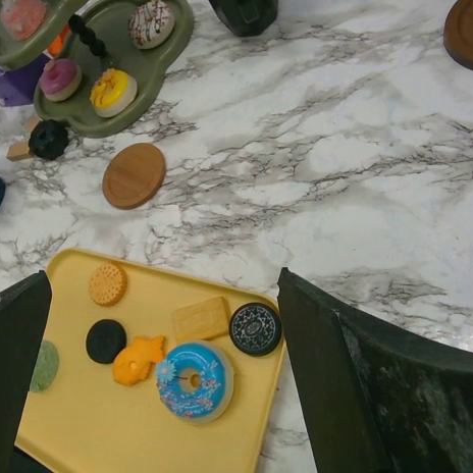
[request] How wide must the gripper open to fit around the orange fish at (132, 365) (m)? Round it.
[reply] 0.03 m
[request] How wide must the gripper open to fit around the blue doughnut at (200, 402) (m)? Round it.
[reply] 0.06 m
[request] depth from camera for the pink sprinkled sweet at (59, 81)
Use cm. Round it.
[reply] 61 cm
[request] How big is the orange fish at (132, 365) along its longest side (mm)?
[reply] 63 mm
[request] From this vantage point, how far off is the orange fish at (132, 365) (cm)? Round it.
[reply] 39 cm
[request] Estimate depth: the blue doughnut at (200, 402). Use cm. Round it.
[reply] 33 cm
